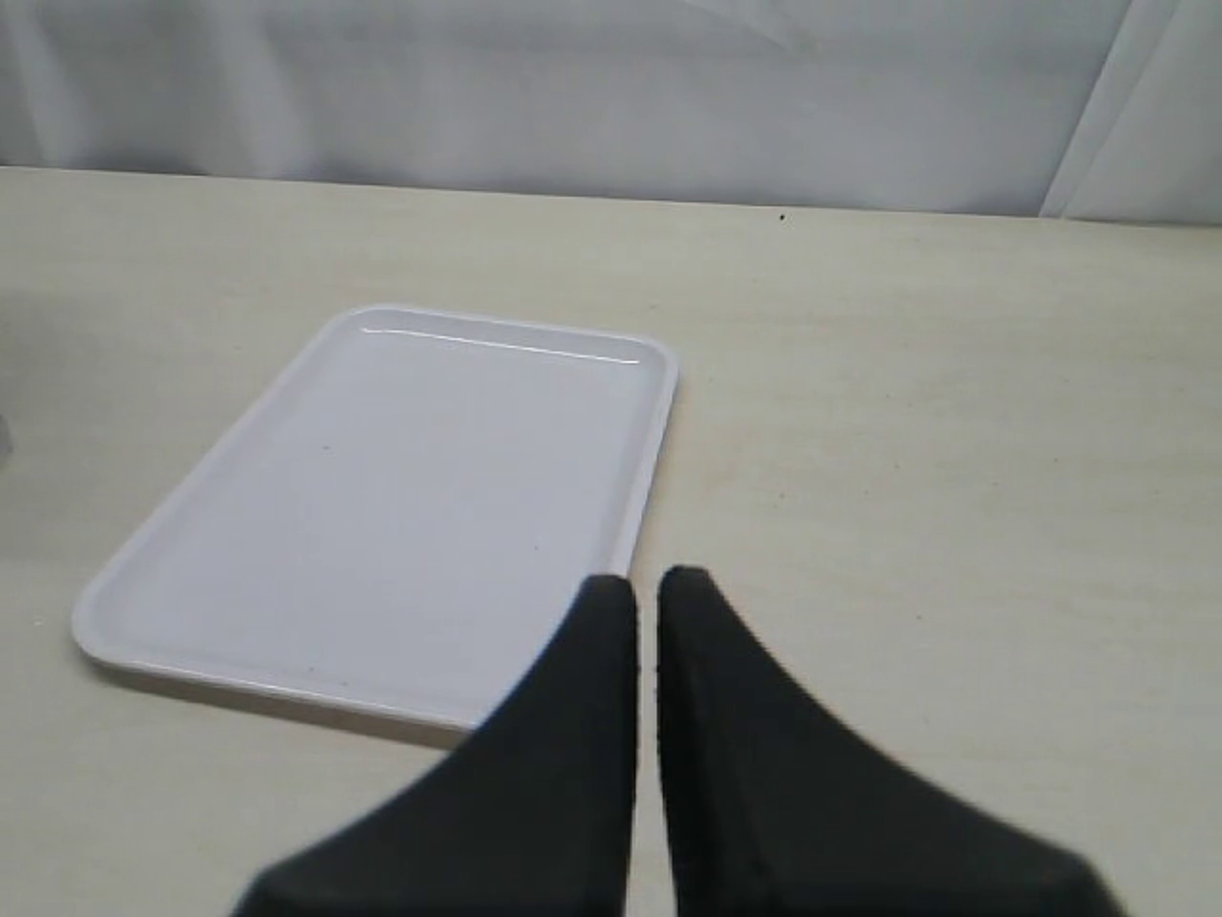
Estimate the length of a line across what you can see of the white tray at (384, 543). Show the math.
Actual span: about 19.6 cm
Edges: (193, 471), (631, 548)
Apparent span = sqrt((631 - 193)^2 + (548 - 471)^2) = 445 px
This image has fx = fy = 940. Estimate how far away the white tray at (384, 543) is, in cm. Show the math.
Depth = focal length * actual span / apparent span = 940 * 19.6 / 445 = 41.4 cm
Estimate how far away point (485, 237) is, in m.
0.636
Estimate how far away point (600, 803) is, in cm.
6.6
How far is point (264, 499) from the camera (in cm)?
41.2
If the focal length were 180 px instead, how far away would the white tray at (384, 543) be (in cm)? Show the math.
Depth = focal length * actual span / apparent span = 180 * 19.6 / 445 = 7.9 cm
